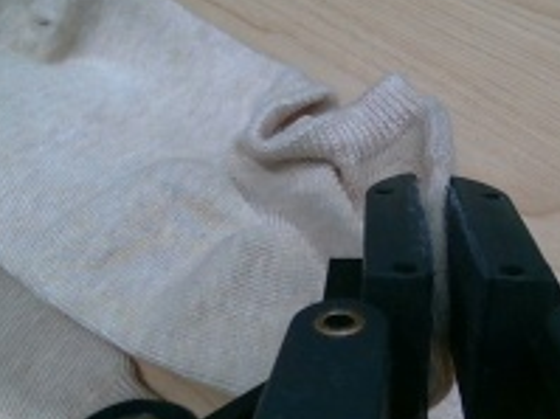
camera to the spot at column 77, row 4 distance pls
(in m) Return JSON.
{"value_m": 0.17}
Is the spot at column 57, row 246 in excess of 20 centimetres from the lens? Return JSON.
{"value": false}
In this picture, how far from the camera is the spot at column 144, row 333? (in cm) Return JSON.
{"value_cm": 10}
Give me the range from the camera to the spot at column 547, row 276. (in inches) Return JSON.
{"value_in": 3}
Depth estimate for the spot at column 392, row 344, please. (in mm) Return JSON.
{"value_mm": 75}
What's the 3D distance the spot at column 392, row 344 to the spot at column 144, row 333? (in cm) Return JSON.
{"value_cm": 5}
